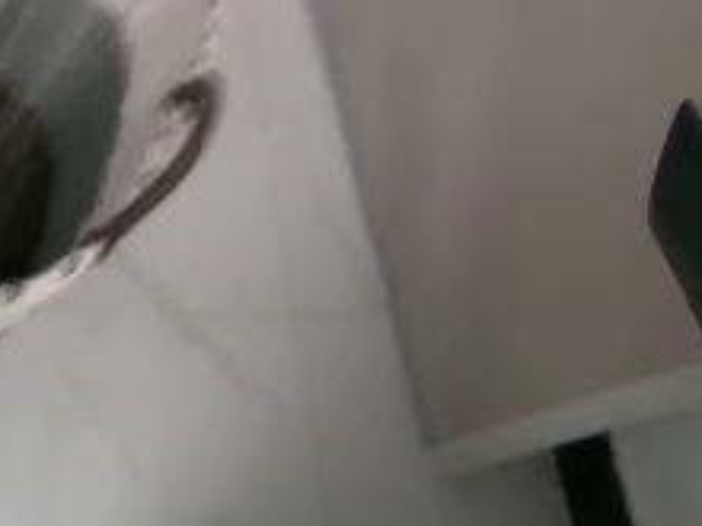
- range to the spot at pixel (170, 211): 118.3 centimeters
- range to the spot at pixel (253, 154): 129.3 centimeters
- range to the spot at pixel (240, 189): 126.1 centimeters
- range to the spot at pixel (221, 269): 120.3 centimeters
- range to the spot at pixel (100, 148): 83.7 centimeters
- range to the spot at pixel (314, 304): 127.0 centimeters
